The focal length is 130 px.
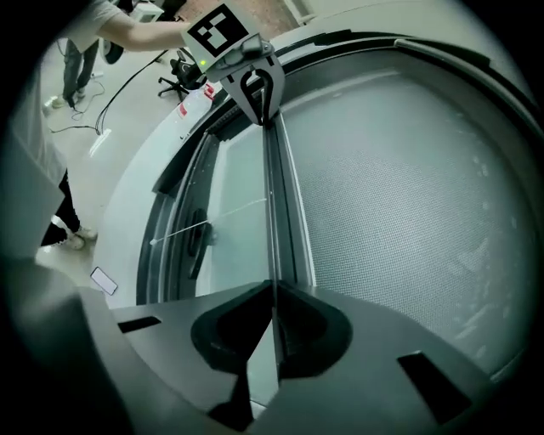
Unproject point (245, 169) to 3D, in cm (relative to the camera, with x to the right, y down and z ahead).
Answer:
(-7.4, -12.5, 31.4)

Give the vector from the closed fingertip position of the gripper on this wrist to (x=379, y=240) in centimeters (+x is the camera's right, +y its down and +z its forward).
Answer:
(13.9, -2.5, 2.7)

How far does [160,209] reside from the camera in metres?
0.725

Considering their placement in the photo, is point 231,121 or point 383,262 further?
point 231,121

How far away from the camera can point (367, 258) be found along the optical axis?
0.134 m

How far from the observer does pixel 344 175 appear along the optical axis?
173 mm

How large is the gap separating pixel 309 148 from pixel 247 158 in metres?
0.176

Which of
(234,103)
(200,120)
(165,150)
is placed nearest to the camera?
(234,103)

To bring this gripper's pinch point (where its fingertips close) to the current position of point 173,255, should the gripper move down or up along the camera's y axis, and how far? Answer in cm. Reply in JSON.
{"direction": "down", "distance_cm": 3.1}

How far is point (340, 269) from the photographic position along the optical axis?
143 millimetres

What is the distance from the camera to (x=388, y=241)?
129mm

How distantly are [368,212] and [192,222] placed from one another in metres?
0.346

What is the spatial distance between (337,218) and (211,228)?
0.854 feet

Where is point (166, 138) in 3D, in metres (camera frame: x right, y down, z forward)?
(-0.874, -0.649, 0.757)

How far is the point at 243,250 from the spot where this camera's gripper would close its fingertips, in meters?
0.128

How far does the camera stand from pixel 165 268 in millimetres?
222

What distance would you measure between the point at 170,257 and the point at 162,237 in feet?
2.169

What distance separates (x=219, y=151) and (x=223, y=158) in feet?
0.165

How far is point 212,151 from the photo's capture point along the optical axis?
0.407 meters

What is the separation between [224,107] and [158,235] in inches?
33.16

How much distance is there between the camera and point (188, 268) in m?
0.238

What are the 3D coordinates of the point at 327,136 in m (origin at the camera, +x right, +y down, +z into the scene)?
(0.105, -0.160, 0.215)

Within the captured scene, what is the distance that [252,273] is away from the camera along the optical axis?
0.666 ft

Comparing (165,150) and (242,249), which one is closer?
(242,249)

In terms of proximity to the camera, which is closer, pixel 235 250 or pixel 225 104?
pixel 235 250

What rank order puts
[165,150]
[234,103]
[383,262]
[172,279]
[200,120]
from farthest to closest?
[200,120] → [165,150] → [234,103] → [172,279] → [383,262]

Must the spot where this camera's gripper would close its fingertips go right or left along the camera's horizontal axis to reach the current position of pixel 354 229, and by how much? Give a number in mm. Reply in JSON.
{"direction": "right", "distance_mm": 110}
